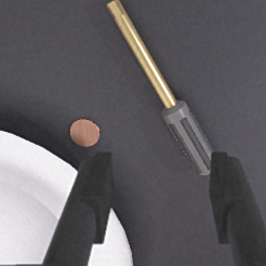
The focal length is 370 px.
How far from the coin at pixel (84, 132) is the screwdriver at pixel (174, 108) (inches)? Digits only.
2.9
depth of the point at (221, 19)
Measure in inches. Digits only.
9.4
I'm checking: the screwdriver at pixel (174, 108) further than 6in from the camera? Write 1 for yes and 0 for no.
1
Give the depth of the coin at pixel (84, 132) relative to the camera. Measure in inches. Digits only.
11.1
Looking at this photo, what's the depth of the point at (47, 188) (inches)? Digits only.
11.7
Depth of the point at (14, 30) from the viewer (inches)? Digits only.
10.1
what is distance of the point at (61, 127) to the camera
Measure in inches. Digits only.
11.2
